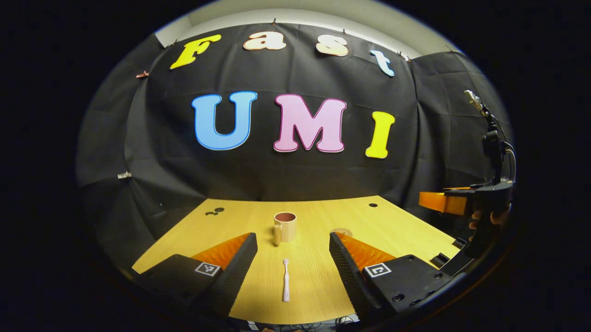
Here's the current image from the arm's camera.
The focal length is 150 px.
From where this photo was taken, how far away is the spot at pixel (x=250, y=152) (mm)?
683 mm.

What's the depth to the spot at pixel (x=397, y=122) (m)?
0.708 m.

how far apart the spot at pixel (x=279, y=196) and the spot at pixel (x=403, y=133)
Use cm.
88.8 cm.

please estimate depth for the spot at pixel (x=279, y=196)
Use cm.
77.4 cm.

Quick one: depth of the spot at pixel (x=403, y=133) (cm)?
73.1 cm.

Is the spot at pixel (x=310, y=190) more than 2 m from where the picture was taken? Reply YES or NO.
NO.

